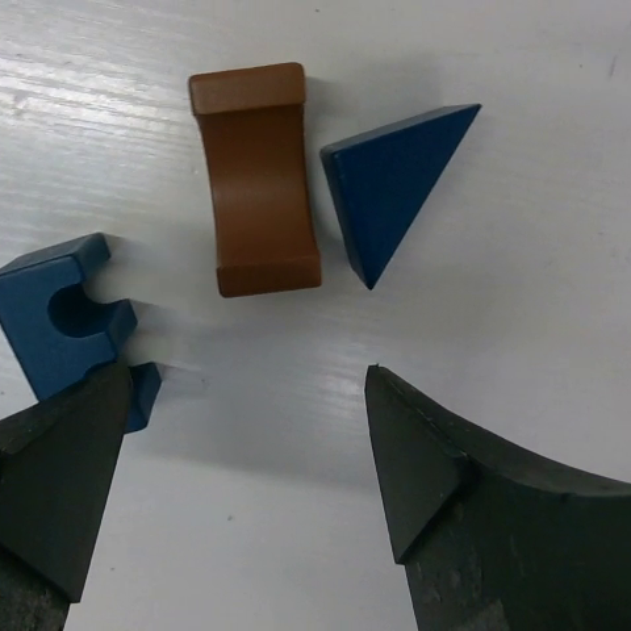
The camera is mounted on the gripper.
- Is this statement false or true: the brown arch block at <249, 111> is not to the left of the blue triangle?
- false
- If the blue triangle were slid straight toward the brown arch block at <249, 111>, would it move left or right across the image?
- left
